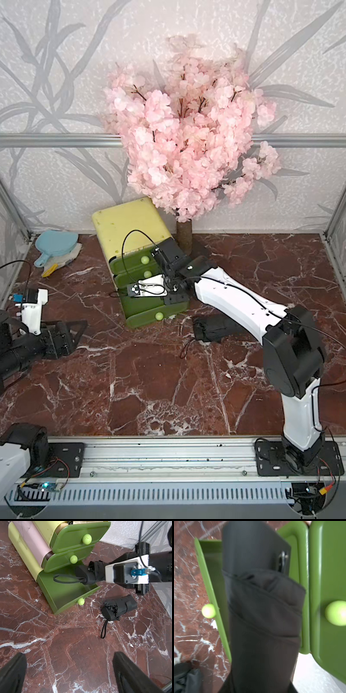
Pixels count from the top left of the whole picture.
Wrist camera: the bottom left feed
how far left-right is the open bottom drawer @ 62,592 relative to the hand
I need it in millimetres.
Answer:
24 millimeters to the left
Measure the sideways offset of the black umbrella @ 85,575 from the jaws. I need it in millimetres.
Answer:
38 millimeters to the right
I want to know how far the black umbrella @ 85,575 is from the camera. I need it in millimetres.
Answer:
approx. 270 millimeters
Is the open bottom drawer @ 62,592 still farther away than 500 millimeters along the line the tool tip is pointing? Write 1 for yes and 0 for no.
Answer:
0
